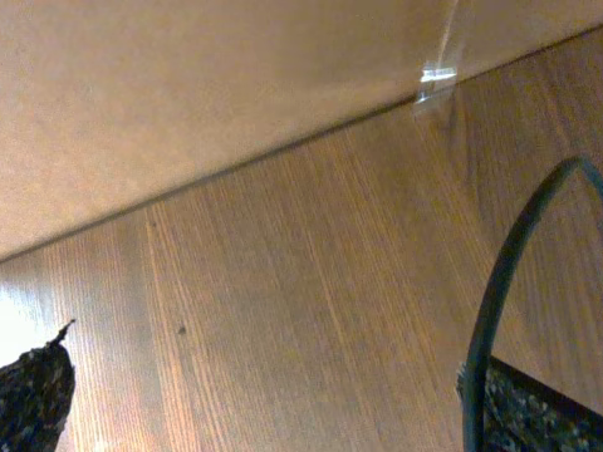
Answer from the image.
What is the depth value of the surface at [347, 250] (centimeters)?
25.1

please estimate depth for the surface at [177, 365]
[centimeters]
25.6

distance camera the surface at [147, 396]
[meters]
0.256

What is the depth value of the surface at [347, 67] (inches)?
8.1

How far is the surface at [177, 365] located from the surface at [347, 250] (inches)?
5.1

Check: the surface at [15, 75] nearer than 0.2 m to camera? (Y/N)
Y

